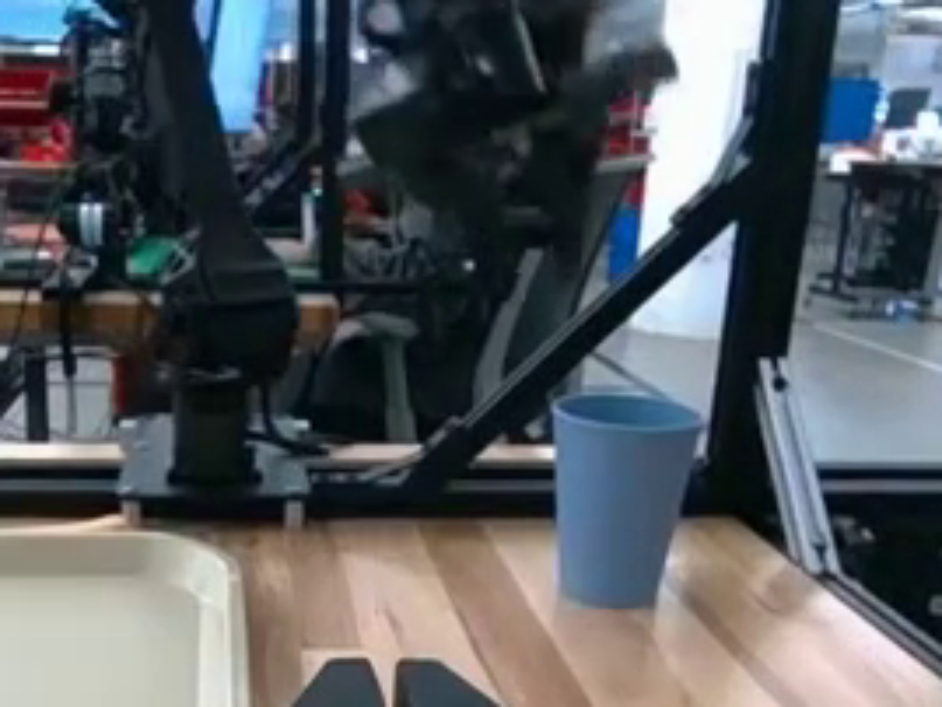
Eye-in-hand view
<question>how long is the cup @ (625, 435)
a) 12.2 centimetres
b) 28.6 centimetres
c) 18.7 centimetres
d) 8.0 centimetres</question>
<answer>a</answer>
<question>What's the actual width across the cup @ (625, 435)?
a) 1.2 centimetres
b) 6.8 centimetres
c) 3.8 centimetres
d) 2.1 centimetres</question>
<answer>b</answer>
